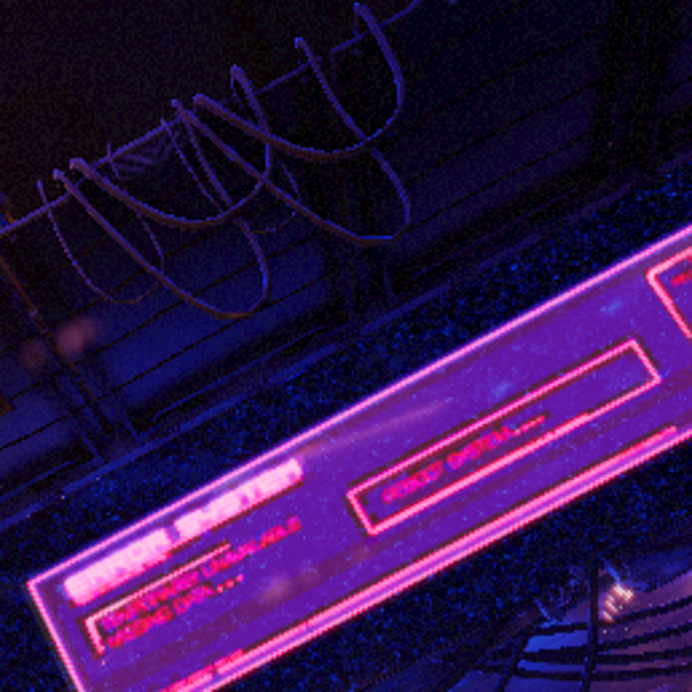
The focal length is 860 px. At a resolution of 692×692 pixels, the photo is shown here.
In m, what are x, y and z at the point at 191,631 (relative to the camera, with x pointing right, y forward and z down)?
(-2.14, 11.36, 3.99)

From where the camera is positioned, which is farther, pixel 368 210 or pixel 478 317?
pixel 478 317

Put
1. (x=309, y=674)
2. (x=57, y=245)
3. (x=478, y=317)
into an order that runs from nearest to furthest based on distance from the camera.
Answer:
1. (x=57, y=245)
2. (x=309, y=674)
3. (x=478, y=317)

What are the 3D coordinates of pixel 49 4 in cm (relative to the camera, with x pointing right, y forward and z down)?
(-2326, 6803, -2601)

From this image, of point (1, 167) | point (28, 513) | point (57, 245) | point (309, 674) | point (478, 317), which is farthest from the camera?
point (1, 167)

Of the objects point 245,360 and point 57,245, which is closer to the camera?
point 57,245

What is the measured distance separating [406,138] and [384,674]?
7019 mm

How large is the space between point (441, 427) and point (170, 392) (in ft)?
12.9

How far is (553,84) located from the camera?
41.1ft

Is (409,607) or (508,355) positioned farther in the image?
(508,355)

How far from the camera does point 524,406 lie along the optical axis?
12.7 meters

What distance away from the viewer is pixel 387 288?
1293 cm

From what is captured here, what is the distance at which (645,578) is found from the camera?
14615 mm

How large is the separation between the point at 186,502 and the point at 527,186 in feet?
22.2

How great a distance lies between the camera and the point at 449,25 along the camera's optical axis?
1072 cm

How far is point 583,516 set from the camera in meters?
12.3

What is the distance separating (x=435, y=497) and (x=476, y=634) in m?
2.32

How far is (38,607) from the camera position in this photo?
11.3m

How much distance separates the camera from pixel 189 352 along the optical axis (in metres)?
12.3

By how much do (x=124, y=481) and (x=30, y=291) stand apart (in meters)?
3.34

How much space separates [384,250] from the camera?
1241cm

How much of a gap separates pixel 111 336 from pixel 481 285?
5.43 m

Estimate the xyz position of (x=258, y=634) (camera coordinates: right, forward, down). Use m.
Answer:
(-1.21, 11.42, 4.01)
